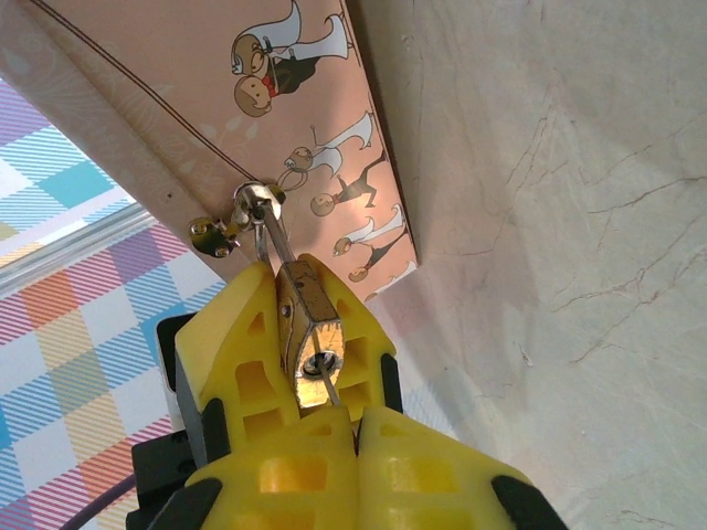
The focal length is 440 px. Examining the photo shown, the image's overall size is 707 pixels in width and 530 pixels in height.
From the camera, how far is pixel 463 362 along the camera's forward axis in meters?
0.273

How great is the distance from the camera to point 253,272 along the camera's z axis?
12.0cm

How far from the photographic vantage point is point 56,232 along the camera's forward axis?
801 mm

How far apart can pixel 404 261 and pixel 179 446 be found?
0.144 metres

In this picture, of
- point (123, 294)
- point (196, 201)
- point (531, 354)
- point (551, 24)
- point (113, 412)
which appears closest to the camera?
point (551, 24)

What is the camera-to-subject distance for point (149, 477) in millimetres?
145

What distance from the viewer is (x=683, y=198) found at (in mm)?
86

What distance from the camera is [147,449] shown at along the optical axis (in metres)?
0.154

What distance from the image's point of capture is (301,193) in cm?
16.9

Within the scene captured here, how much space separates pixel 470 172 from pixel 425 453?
0.110 m

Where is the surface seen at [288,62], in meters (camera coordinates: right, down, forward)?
(-0.018, -0.063, 0.133)

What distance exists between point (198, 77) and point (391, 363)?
0.100 m

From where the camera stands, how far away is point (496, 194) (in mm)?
146

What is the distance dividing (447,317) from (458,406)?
0.124 meters

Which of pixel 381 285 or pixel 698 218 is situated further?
pixel 381 285

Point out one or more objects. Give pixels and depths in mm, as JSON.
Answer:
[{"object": "key", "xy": [327, 387], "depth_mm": 110}, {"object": "padlock", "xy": [309, 320], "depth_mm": 101}]

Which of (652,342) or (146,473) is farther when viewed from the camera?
(146,473)

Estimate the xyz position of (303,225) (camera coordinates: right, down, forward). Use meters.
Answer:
(-0.019, -0.017, 0.182)
